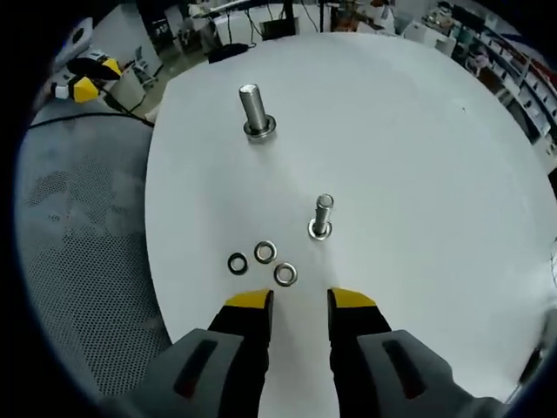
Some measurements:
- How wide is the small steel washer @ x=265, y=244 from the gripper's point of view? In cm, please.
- I'd estimate 1.9cm.
